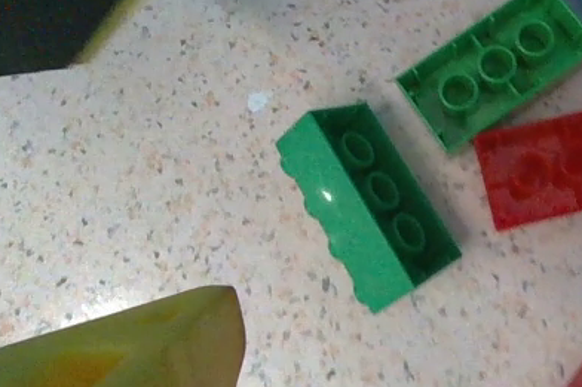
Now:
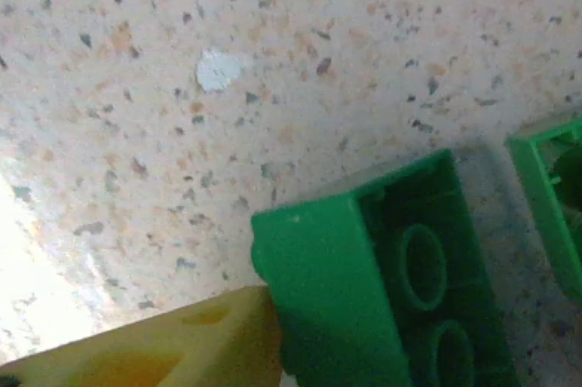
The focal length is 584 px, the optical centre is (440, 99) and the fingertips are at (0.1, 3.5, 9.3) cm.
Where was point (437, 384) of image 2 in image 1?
[375, 196]
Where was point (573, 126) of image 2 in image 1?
[413, 67]
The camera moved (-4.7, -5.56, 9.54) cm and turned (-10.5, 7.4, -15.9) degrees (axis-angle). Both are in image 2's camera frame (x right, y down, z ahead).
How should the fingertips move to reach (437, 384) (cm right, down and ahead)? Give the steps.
Same point in image 1: (375, 196)
Lens distortion: small
Without the rotation = (375, 196) rotated by (10.5, -7.4, 15.9) degrees = (289, 58)
Disparity in y = 58 - 384 = -326 px
Pixels from centre = 58 - 99 = -41 px
Depth = (focal length × move down - pixels from centre × move ahead) / disparity = (584 × (-5.56) - (-41) × 9.54) / (-326) = (-3247.04 - (-391.14)) / (-326) = -2855.9 / (-326) = 8.8 cm
Right of the camera = (x - centre x) × depth / focal length = (437 - 440) × 8.8 / 584 = 0.0 cm
Down from the camera = (y - centre y) × depth / focal length = (384 - 99) × 8.8 / 584 = 4.3 cm
Offset = (right, down, depth) - fingertips = (0.0, 4.3, 8.8) - (0.1, 3.5, 9.3) = (-0.1, 0.8, -0.5) cm
Would closing now pinch that exact spot? yes
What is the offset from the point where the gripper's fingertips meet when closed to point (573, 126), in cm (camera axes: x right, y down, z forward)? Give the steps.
Same point in image 1: (413, 67)
Lens distortion: small
Without the rotation = (413, 67) rotated by (10.5, -7.4, 15.9) degrees = (361, -60)
Disparity in x = 361 - 573 = -212 px
Pixels from centre = 361 - 440 = -79 px
Depth = (focal length × move right - pixels from centre × move ahead) / disparity = (584 × (-4.7) - (-79) × 9.54) / (-212) = (-2744.8 - (-753.66)) / (-212) = -1991.14 / (-212) = 9.4 cm
Right of the camera = (x - centre x) × depth / focal length = (573 - 440) × 9.4 / 584 = 2.1 cm
Down from the camera = (y - centre y) × depth / focal length = (126 - 99) × 9.4 / 584 = 0.4 cm
Offset = (right, down, depth) - fingertips = (2.1, 0.4, 9.4) - (0.1, 3.5, 9.3) = (2.0, -3.1, 0.1) cm
Would closing now pinch that exact spot? no
